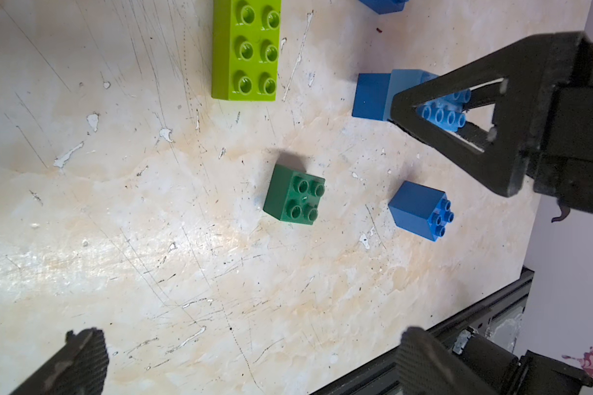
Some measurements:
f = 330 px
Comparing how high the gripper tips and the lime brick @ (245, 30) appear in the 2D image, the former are lower.
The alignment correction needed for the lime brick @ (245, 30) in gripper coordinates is 1 millimetre to the left and 69 millimetres up.
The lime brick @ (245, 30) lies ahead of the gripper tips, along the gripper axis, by 116 millimetres.
